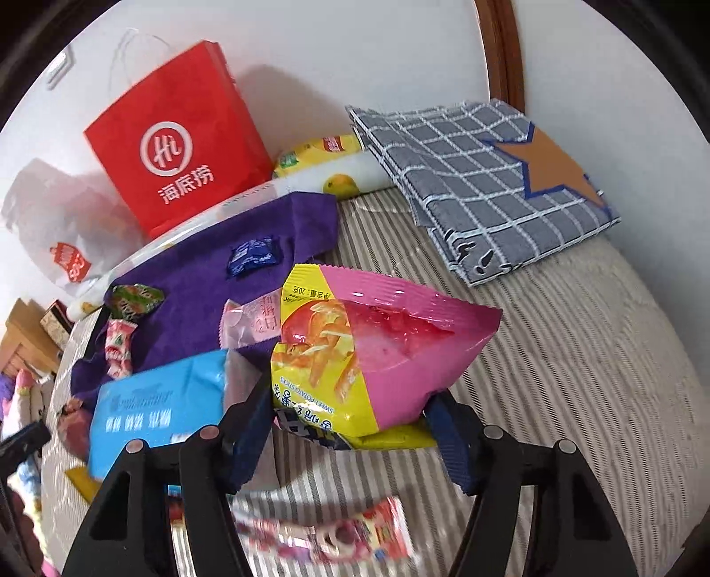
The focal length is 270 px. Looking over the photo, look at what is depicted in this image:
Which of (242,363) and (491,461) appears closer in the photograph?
(491,461)

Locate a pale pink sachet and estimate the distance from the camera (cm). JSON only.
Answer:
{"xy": [251, 324], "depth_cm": 20.0}

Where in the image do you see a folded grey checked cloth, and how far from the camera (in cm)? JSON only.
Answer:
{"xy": [479, 178], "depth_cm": 24.6}

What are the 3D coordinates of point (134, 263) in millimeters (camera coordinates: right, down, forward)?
(-321, -67, 311)

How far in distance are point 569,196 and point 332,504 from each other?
359mm

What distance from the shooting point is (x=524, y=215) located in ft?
0.681

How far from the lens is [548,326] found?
0.553 feet

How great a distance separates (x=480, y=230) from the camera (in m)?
0.200

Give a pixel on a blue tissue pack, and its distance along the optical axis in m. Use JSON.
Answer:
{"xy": [151, 409], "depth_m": 0.128}

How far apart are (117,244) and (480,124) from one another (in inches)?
23.60

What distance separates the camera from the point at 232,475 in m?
0.062

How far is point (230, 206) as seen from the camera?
30.6 centimetres

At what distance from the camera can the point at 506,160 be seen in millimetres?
259

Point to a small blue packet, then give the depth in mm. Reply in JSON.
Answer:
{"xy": [253, 260], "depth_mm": 262}

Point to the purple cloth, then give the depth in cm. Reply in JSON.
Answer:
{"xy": [200, 284], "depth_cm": 28.5}

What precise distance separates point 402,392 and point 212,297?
244 millimetres

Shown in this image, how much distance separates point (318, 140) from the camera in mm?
378

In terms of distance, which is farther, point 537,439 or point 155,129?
point 155,129

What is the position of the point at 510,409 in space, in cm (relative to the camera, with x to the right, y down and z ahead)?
(10.1, 6.3, 14.3)

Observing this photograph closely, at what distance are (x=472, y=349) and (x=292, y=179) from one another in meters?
0.302

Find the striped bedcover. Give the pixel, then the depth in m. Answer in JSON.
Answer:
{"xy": [577, 377], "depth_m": 0.138}

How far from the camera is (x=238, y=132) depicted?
0.272m

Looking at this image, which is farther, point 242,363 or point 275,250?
point 275,250
